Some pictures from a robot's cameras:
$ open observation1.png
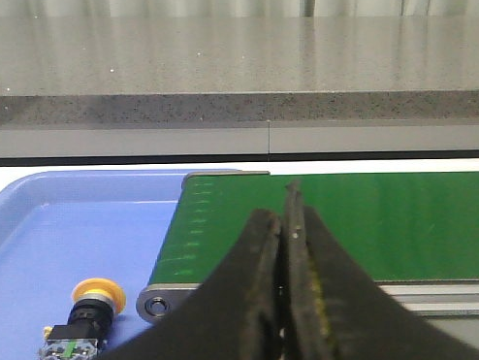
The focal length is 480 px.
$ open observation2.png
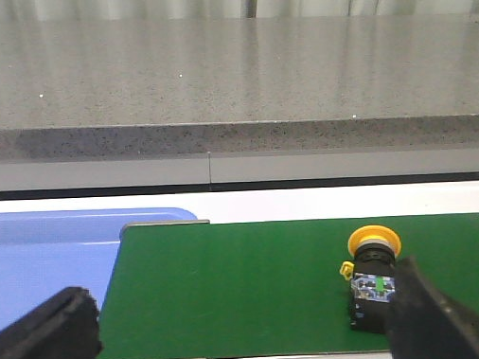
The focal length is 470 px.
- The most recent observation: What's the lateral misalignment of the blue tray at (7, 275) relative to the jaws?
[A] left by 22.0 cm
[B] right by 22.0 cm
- A
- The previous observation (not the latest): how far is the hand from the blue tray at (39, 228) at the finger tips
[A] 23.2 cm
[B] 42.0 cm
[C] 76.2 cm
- B
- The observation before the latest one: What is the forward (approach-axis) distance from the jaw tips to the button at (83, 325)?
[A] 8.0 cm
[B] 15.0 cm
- B
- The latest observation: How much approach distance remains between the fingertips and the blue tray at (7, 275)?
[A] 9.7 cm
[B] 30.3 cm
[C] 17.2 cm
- B
